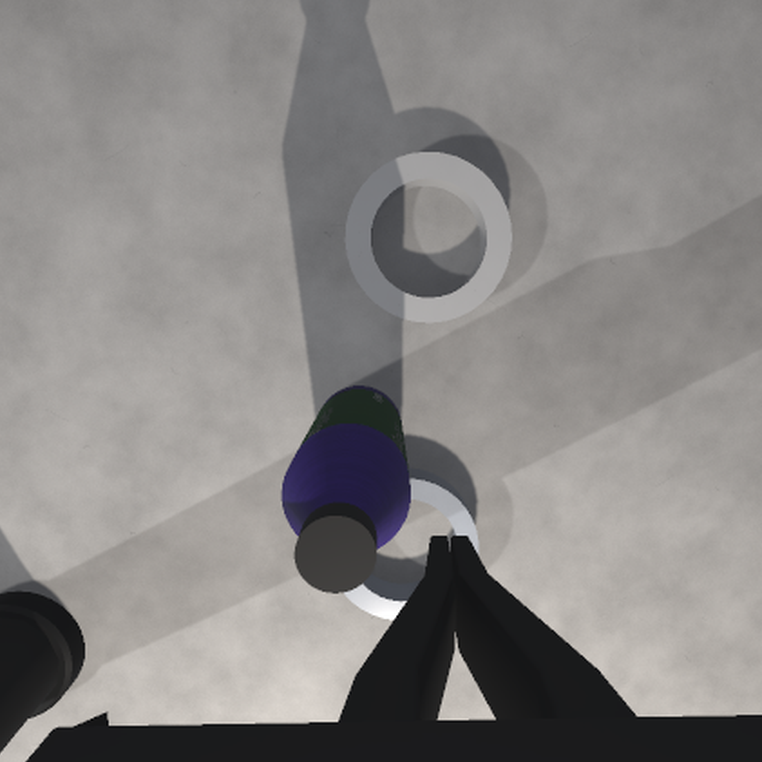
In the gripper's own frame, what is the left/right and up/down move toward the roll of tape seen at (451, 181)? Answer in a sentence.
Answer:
The alignment correction needed for the roll of tape seen at (451, 181) in the gripper's frame is 2.0 centimetres to the right and 14.2 centimetres up.
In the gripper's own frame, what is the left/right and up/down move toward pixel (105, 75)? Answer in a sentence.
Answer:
The alignment correction needed for pixel (105, 75) in the gripper's frame is 20.4 centimetres to the left and 21.2 centimetres up.
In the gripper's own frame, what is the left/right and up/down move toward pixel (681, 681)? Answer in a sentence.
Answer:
The alignment correction needed for pixel (681, 681) in the gripper's frame is 21.0 centimetres to the right and 23.4 centimetres down.
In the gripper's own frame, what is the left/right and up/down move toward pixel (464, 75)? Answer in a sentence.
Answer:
The alignment correction needed for pixel (464, 75) in the gripper's frame is 3.0 centimetres to the right and 21.7 centimetres up.
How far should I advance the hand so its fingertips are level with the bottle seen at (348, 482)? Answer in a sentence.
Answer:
Counting only the direction the gripper points, the bottle seen at (348, 482) is ahead of the jaw tips by 9.8 centimetres.
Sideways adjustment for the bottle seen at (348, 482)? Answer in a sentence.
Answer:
The lateral shift required before the jaws line up with the bottle seen at (348, 482) is 3.4 centimetres to the left.
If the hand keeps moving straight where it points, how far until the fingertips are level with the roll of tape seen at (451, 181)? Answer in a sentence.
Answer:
The approach depth from the fingertips to the roll of tape seen at (451, 181) is about 23.7 centimetres.
